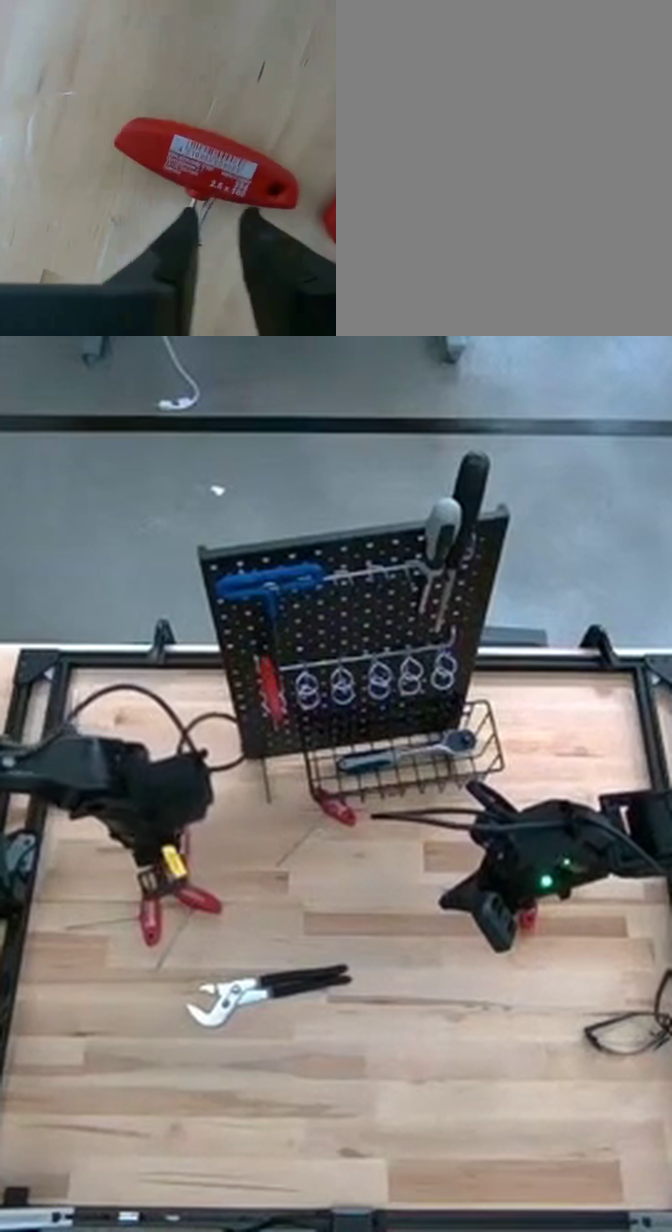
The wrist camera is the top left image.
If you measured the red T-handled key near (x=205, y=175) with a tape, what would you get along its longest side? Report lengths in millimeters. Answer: approximately 72 mm
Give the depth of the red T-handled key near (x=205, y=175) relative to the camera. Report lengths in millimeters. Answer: approximately 111 mm
